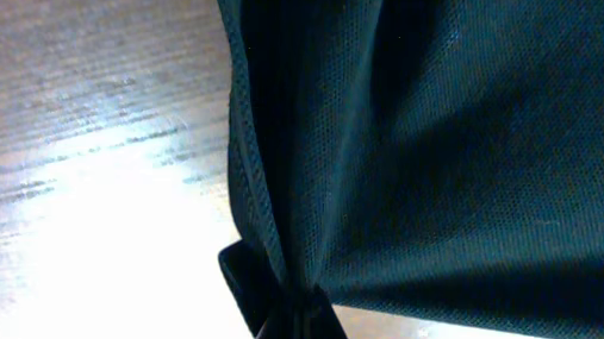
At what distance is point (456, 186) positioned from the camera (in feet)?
0.456

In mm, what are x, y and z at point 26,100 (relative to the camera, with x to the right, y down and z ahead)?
(-85, -21, 119)

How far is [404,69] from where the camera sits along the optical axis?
121 millimetres

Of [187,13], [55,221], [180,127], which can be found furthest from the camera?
[55,221]

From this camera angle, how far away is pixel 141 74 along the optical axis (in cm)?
11.7

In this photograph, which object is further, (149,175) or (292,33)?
(149,175)

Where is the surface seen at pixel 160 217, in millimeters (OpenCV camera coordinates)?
(-56, 19, 152)

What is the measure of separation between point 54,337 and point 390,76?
20.7 cm

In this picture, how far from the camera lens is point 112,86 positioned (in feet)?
0.388

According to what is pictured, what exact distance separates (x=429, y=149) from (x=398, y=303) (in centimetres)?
6.7

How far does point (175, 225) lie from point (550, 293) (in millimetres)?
157

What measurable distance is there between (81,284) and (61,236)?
0.106ft

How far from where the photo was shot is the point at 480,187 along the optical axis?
13.8cm

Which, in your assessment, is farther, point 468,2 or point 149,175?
point 149,175

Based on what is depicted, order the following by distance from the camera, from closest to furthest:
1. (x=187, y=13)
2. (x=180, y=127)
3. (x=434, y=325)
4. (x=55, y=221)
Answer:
(x=187, y=13) → (x=180, y=127) → (x=55, y=221) → (x=434, y=325)

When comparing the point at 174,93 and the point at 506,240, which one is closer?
the point at 174,93

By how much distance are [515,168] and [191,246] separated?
0.428ft

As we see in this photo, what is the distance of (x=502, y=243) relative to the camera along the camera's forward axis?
0.482 feet

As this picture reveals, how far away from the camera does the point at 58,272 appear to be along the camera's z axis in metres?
0.167

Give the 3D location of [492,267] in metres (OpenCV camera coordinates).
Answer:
(0.077, 0.039, 0.155)

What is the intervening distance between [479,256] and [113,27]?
0.150 m

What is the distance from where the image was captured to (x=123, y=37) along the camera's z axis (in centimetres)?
11.0

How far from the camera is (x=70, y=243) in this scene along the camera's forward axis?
0.157 metres
